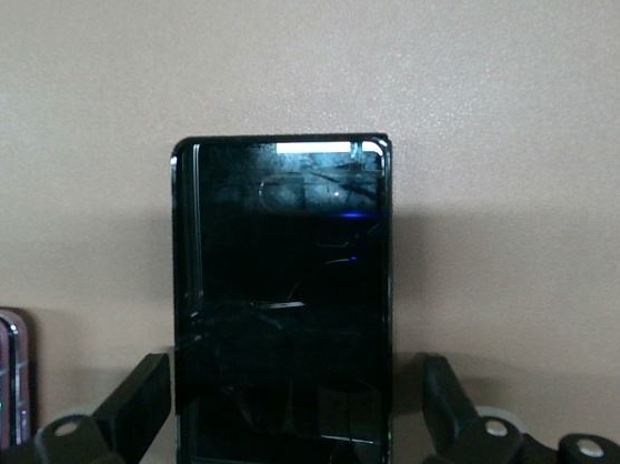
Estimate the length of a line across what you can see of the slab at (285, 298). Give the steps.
Physical span ~ 6.7 cm
Endpoints: (173, 300), (391, 298)
Span in pixels = sqrt((391 - 173)**2 + (300 - 298)**2) = 218 px
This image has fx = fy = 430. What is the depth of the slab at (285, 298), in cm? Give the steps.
Distance from the camera = focal length * physical span / span in pixels = 430 * 6.7 / 218 = 13.2 cm
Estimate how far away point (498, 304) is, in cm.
13.9
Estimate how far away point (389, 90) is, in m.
0.138
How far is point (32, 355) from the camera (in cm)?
15.4
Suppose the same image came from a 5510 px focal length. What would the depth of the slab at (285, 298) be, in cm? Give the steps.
Distance from the camera = focal length * physical span / span in pixels = 5510 * 6.7 / 218 = 169.3 cm
